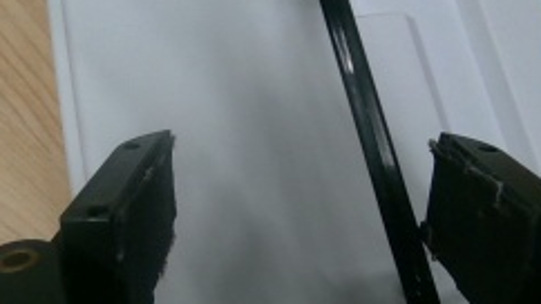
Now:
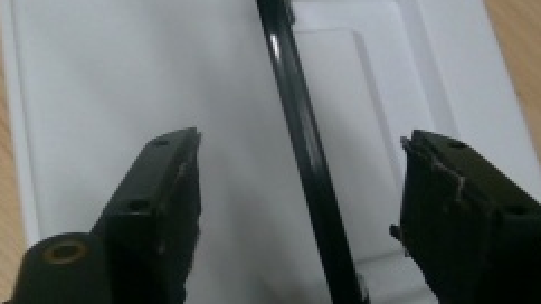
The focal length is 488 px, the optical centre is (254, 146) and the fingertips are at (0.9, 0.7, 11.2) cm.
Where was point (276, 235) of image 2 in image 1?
[333, 226]
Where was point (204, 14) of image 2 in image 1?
[253, 0]
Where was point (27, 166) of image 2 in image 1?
[79, 157]
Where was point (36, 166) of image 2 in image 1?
[87, 157]
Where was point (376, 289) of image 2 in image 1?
[438, 283]
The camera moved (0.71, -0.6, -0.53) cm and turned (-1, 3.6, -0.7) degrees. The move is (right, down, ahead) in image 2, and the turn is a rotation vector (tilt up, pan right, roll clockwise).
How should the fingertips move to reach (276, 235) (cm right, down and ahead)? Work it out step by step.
Same point in image 1: (333, 226)
Lens distortion: small
Without the rotation = (333, 226) rotated by (1, -3.6, 0.7) degrees = (301, 217)
Shift in x = 301 - 276 = 25 px
Pixels from centre = 301 - 254 = 47 px
Depth = (focal length * move right - pixels from centre * move ahead) / shift = (488 * 0.71 - 47 * (-0.53)) / 25 = (346.48 - (-24.91)) / 25 = 371.39 / 25 = 14.9 cm
Right of the camera = (x - centre x) * depth / focal length = (276 - 254) * 14.9 / 488 = 0.7 cm
Down from the camera = (y - centre y) * depth / focal length = (235 - 146) * 14.9 / 488 = 2.7 cm
Offset = (right, down, depth) - fingertips = (0.7, 2.7, 14.9) - (0.9, 0.7, 11.2) = (-0.2, 2.0, 3.7) cm
Is that point where the fingertips would close? no
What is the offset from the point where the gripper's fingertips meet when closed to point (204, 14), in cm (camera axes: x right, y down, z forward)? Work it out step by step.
Same point in image 1: (253, 0)
Lens distortion: small
Without the rotation = (253, 0) rotated by (1, -3.6, 0.7) degrees = (224, -10)
Shift in y = -10 - 14 = -24 px
Pixels from centre = -10 - 146 = -156 px
Depth = (focal length * move down - pixels from centre * move ahead) / shift = (488 * (-0.6) - (-156) * (-0.53)) / (-24) = (-292.8 - 82.68) / (-24) = -375.48 / (-24) = 15.6 cm
Right of the camera = (x - centre x) * depth / focal length = (204 - 254) * 15.6 / 488 = -1.6 cm
Down from the camera = (y - centre y) * depth / focal length = (14 - 146) * 15.6 / 488 = -4.2 cm
Offset = (right, down, depth) - fingertips = (-1.6, -4.2, 15.6) - (0.9, 0.7, 11.2) = (-2.5, -4.9, 4.4) cm
Is that point where the fingertips would close? no
